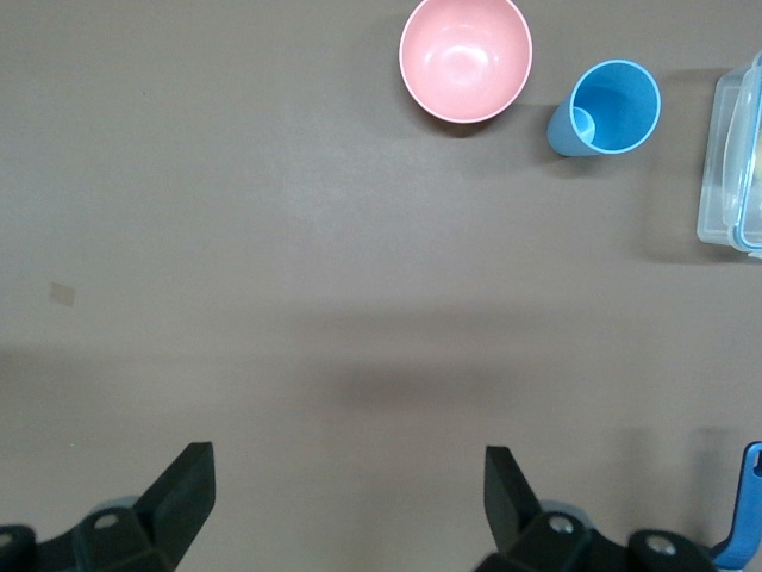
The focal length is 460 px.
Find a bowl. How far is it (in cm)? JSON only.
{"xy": [464, 48], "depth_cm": 50.4}
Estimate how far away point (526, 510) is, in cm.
11.3
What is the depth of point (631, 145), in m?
0.428
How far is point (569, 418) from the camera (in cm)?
57.0
